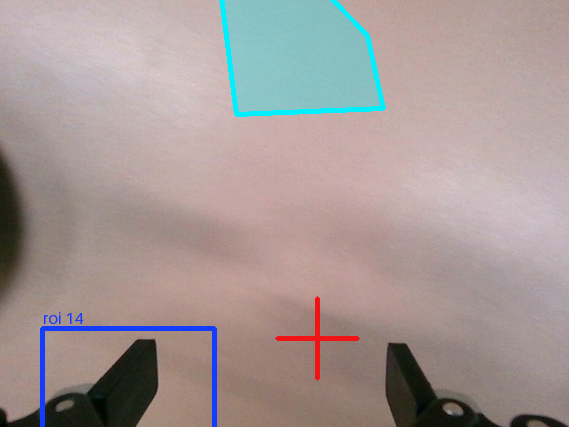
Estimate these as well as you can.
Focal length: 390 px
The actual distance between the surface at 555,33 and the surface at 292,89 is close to 178 mm.
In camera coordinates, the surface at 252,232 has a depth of 275 mm.
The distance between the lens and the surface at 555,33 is 252 mm.
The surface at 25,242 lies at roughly 278 mm from the camera.
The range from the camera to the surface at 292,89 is 261 mm.
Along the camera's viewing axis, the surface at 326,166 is 267 mm out.
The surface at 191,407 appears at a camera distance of 293 mm.
